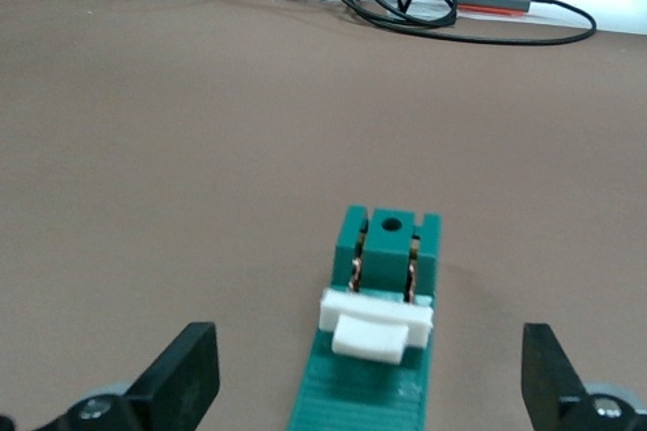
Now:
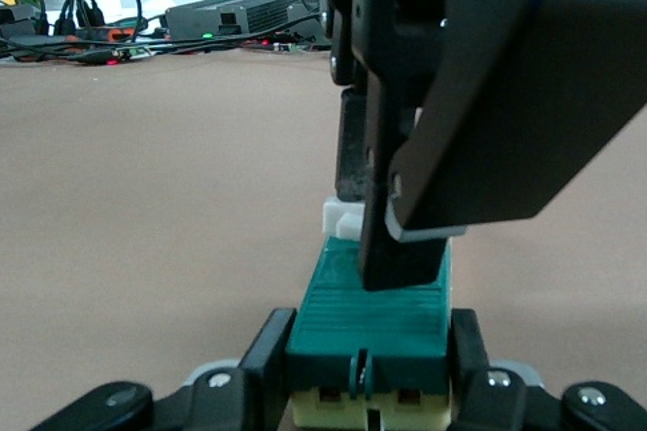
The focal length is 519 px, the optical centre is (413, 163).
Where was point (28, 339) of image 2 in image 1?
[44, 370]
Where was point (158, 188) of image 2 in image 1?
[159, 184]
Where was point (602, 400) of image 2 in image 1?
on the gripper
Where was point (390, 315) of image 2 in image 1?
[379, 424]
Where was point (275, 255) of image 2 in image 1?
[273, 288]
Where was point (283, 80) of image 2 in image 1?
[286, 39]
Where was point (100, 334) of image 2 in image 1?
[111, 370]
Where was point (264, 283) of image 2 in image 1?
[263, 323]
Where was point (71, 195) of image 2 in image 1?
[73, 183]
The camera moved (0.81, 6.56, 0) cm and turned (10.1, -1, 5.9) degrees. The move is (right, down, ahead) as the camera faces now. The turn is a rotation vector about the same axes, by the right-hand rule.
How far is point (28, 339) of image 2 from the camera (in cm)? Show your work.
Match in image 1: (44, 370)
Lens distortion: small
Without the rotation = (44, 370) rotated by (-10.1, 1, -5.9) degrees = (52, 523)
Disparity in y = 523 - 339 = 184 px
Pixels from centre = 523 - 163 = 360 px
Depth = (focal length · move down - pixels from centre · move ahead) / disparity = (519 · 6.56 - 360 · 0) / 184 = (3404.64 - 0) / 184 = 3404.64 / 184 = 18.5 cm
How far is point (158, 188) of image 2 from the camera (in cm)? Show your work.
Match in image 1: (159, 184)
Lens distortion: small
Without the rotation = (159, 184) rotated by (-10.1, 1, -5.9) degrees = (172, 303)
Disparity in y = 303 - 188 = 115 px
Pixels from centre = 303 - 163 = 140 px
Depth = (focal length · move down - pixels from centre · move ahead) / disparity = (519 · 6.56 - 140 · 0) / 115 = (3404.64 - 0) / 115 = 3404.64 / 115 = 29.6 cm
